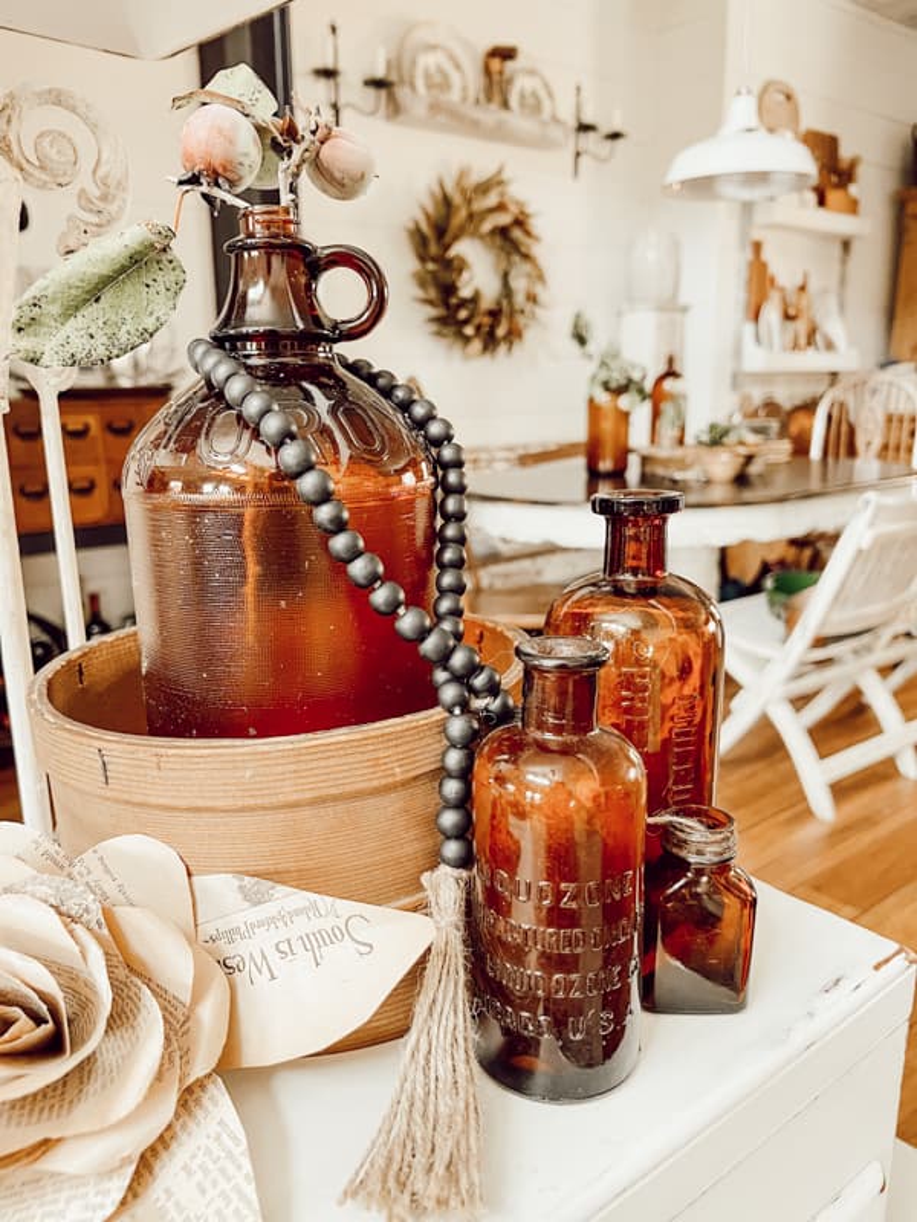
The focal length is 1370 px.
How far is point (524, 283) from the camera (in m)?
3.277
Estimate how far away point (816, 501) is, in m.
2.340
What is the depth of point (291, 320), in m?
0.708
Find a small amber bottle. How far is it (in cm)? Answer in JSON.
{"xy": [560, 885], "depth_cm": 62.5}
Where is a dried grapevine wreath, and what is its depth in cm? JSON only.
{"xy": [456, 271], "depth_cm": 302.8}
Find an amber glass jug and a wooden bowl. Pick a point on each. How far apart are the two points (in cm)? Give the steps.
Amber glass jug: at (257, 532), depth: about 68.7 cm
Wooden bowl: at (254, 790), depth: about 63.0 cm
Gap across the image: about 12.3 cm
Depth gap = 68.7 - 63.0 = 5.7 cm
Distance = sqrt(gap across the image^2 + depth gap^2) = sqrt(12.3^2 + 5.7^2) = 13.6 cm
